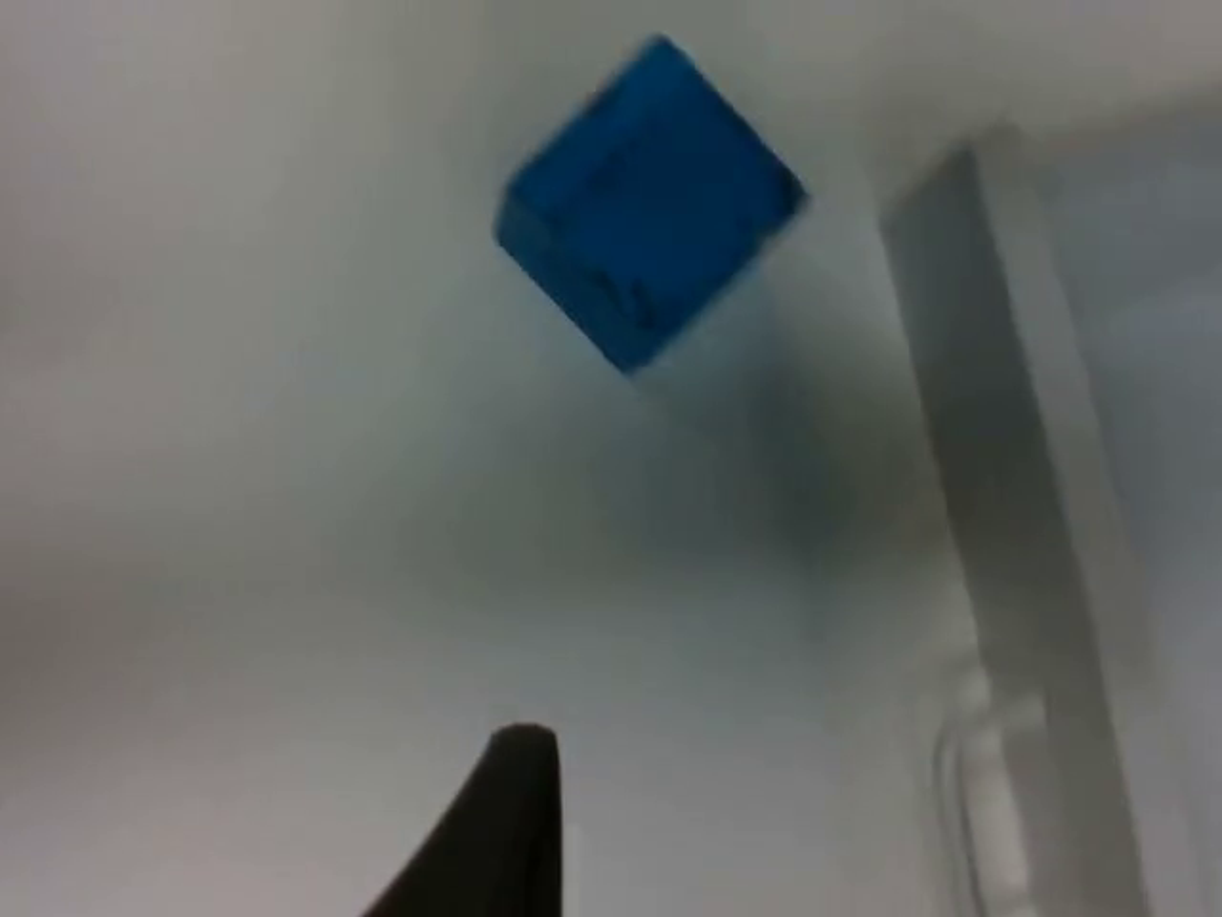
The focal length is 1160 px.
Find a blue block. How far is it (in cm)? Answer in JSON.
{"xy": [655, 195], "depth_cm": 25.5}
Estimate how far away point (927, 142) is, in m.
0.322
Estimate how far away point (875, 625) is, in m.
0.315
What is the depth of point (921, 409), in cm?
31.9
